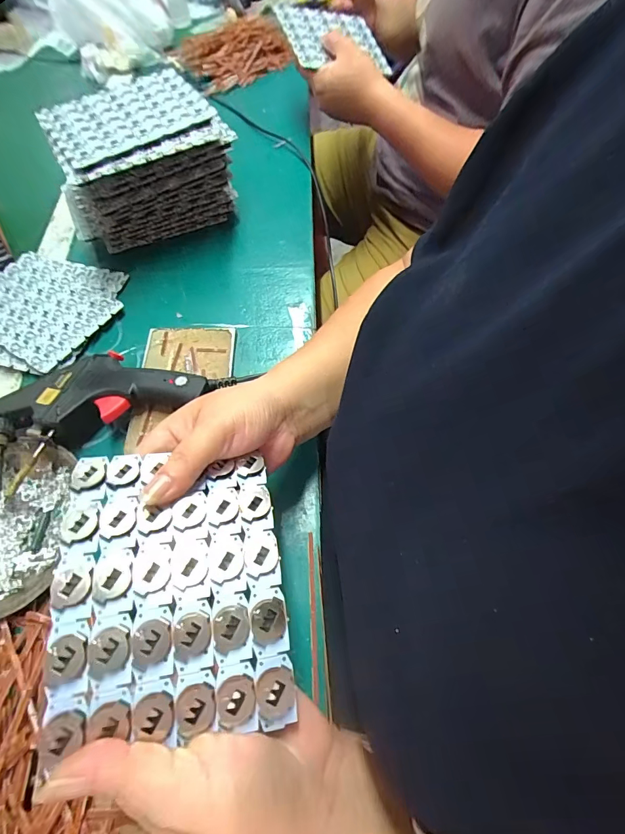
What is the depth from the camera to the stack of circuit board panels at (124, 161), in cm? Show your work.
Edges: (66, 192), (236, 135)
Physical span parallel to the image plane ≈ 19.8 cm
Apparent span = sqrt((236 - 66)^2 + (192 - 135)^2) = 179 px
Focal length ≈ 390 px
Depth = focal length * physical span / apparent span = 390 * 19.8 / 179 = 43.1 cm
